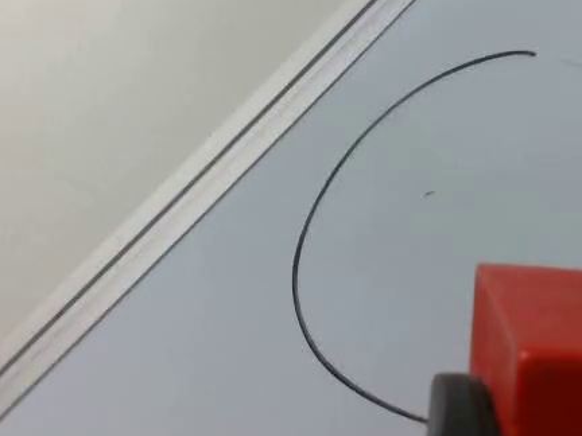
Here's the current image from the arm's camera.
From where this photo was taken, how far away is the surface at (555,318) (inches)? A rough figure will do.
I'd estimate 4 in.
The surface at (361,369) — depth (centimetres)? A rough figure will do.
Close to 25 cm.
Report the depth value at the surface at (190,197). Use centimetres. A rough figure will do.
The camera is 27 cm from the surface at (190,197).
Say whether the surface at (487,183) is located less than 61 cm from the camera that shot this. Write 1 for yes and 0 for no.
1
